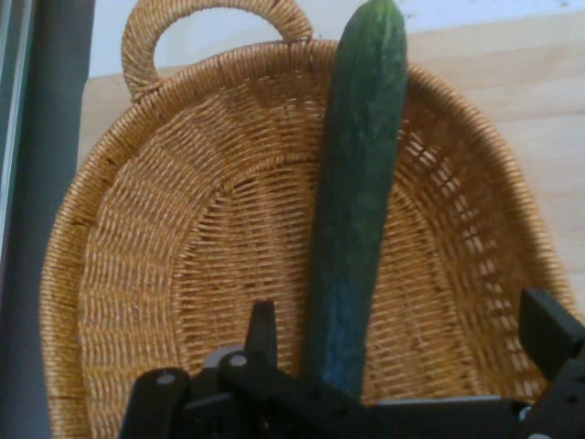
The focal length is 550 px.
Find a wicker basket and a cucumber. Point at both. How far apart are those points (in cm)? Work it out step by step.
Wicker basket: at (184, 219), depth ~ 36.0 cm
Cucumber: at (370, 70), depth ~ 26.0 cm
Gap across the image ~ 12.8 cm
Depth gap = 36.0 - 26.0 = 10.0 cm
Total distance = sqrt(gap across the image**2 + depth gap**2) = sqrt(12.8**2 + 10.0**2) = 16.2 cm
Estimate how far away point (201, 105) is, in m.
0.33
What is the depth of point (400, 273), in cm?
32.8
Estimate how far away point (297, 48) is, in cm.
30.5
